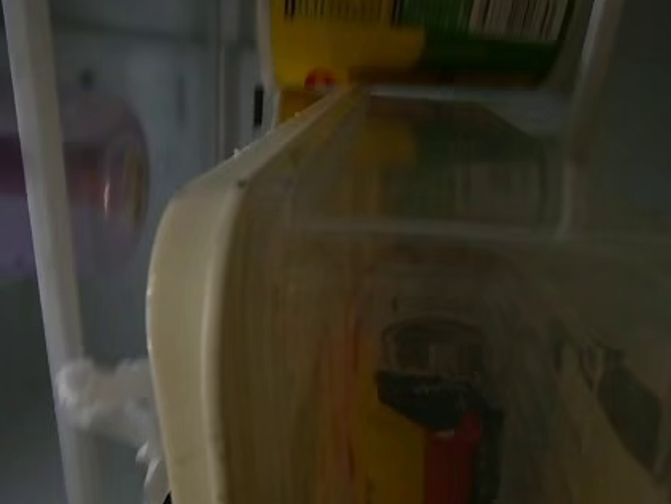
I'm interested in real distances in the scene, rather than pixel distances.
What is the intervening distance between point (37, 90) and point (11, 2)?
2.4cm

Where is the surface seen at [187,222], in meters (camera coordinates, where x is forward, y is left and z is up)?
(0.057, 0.013, 0.003)

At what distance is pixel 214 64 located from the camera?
0.487 m

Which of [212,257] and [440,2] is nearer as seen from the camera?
[212,257]

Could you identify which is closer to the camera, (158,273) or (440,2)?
(158,273)

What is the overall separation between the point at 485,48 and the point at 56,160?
6.04 inches

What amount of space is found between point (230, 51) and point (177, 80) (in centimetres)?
4.6

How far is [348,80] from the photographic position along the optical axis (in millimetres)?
245

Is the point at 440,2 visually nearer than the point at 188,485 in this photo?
No

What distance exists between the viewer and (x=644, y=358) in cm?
6.3

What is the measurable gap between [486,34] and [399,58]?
0.109 ft

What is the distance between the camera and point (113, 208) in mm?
285

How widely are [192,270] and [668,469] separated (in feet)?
0.169

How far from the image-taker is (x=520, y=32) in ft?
0.767

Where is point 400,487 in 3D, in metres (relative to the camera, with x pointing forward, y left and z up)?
(0.065, -0.007, -0.024)

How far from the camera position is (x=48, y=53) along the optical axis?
0.197 m

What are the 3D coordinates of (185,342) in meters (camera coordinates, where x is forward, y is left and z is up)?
(0.055, 0.013, -0.008)

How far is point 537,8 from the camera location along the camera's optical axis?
0.229m

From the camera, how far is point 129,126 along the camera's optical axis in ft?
0.995

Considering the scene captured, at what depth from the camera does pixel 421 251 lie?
6.3 cm

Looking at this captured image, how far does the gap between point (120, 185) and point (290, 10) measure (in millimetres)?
112
